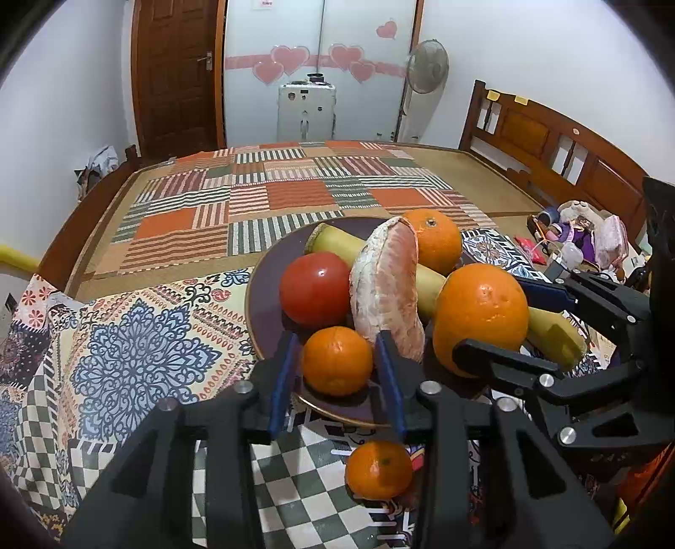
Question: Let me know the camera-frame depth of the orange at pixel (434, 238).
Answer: The depth is 18.5 cm.

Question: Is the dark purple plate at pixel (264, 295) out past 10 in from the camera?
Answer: no

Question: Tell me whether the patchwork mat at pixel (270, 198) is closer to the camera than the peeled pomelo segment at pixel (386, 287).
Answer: no

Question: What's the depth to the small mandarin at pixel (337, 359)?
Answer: Somewhere near 11.4 cm.

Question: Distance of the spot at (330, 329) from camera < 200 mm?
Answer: yes

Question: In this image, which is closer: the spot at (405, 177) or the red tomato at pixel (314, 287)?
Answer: The red tomato at pixel (314, 287).

